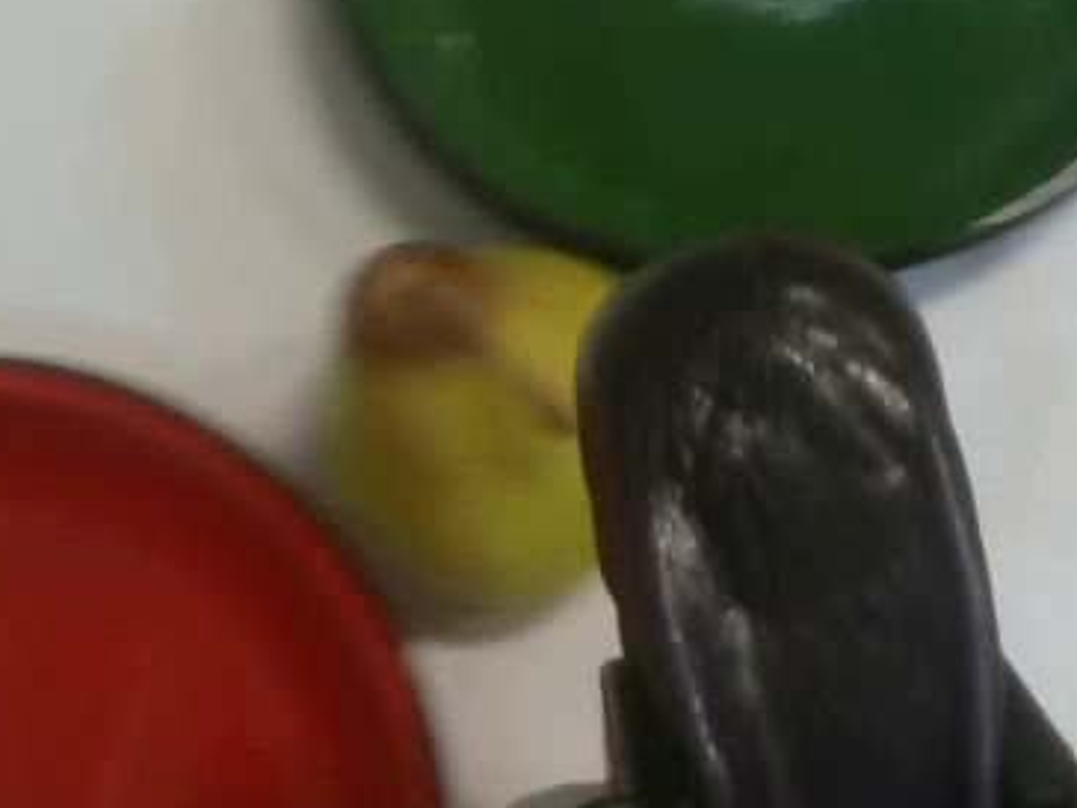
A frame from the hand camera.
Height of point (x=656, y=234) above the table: 0.02 m
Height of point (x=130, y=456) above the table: 0.02 m
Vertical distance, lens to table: 0.40 m
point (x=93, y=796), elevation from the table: 0.00 m
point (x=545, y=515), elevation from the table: 0.05 m
